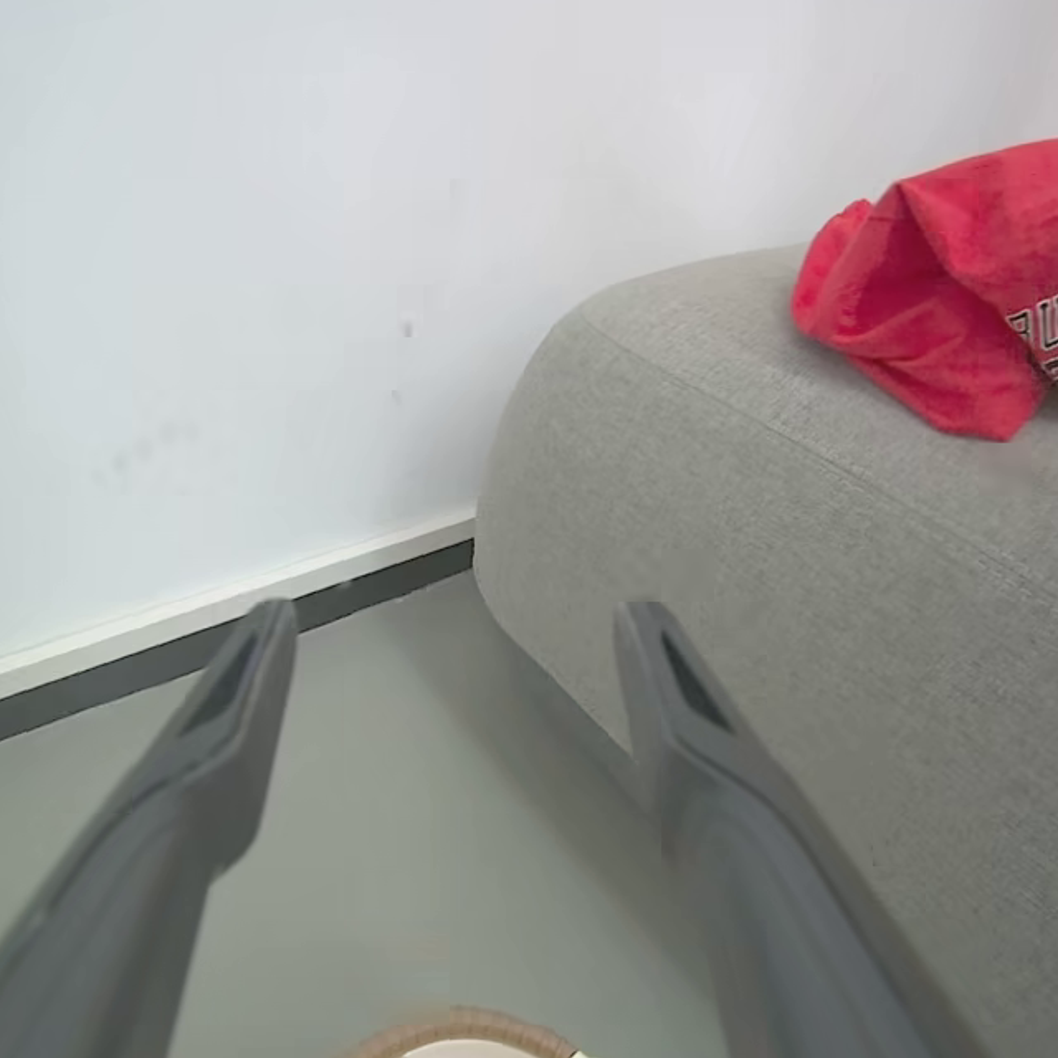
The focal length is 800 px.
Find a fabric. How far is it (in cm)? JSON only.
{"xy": [1012, 266], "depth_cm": 32.1}
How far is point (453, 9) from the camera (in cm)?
47.7
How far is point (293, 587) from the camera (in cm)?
64.1
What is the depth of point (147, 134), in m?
0.421
